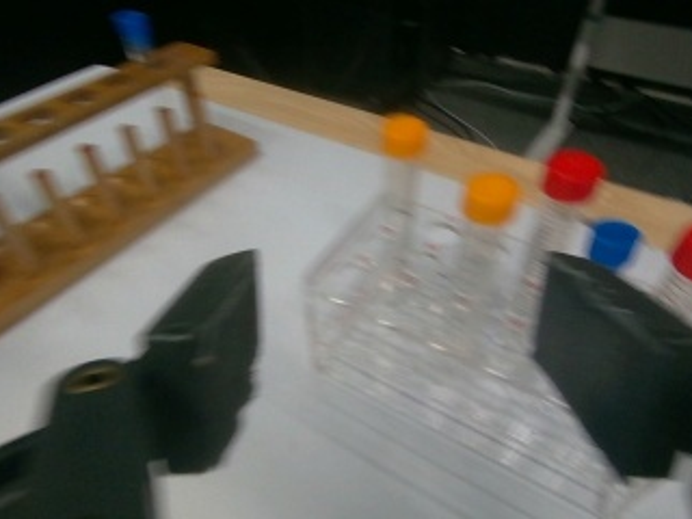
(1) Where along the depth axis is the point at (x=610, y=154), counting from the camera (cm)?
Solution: About 153.3 cm.
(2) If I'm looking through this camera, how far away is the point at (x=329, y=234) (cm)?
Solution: About 33.9 cm.
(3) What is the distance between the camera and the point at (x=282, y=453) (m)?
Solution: About 0.226 m.
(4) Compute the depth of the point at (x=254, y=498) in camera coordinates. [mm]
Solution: About 212 mm.
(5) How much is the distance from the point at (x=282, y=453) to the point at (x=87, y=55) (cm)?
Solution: About 118.0 cm.
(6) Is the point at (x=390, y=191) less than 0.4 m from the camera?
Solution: Yep.
